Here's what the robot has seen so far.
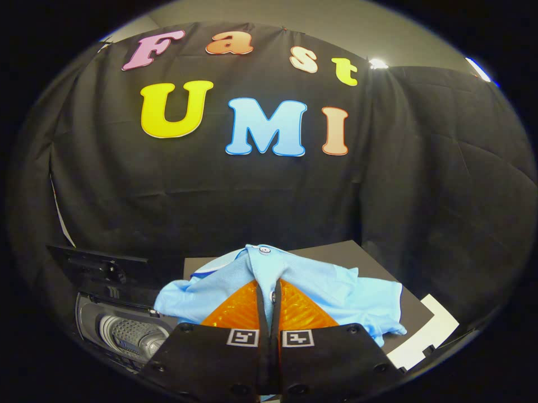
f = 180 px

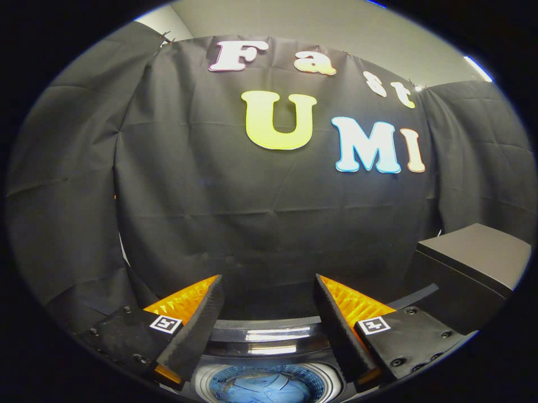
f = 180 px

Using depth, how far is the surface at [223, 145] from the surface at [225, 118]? 13.4 cm
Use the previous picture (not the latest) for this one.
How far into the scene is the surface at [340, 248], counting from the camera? 38.2 cm
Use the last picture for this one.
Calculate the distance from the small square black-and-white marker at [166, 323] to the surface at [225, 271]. 66.4 cm
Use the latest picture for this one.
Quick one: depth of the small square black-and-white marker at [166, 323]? 5.6 cm
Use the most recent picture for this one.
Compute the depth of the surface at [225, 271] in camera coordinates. 65.9 cm
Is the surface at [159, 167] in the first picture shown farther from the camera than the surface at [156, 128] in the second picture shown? Yes
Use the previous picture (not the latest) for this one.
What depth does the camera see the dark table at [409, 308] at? 19.7 cm
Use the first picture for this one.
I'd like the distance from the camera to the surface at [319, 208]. 98.4 cm
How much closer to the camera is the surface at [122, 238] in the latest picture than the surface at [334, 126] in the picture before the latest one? 34.9 cm
